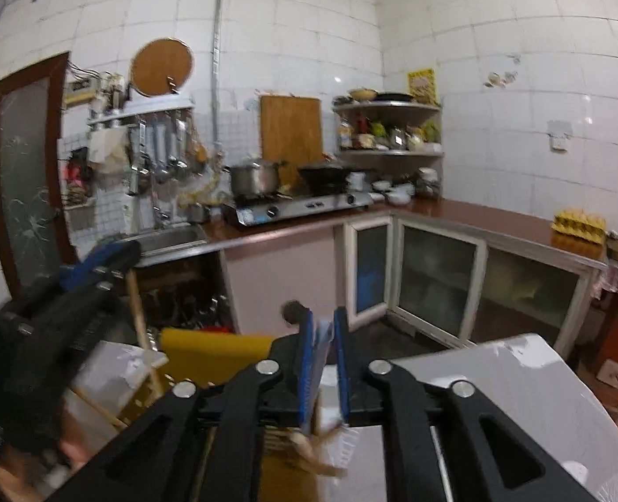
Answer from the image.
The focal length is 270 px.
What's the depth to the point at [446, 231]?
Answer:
44.2 inches, roughly.
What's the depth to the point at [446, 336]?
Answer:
48.0 inches, roughly.
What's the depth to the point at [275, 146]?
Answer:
60.6 inches, roughly.
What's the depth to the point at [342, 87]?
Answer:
66.0 inches, roughly.
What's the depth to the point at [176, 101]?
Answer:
44.9 inches, roughly.
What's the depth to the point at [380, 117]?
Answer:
65.7 inches, roughly.
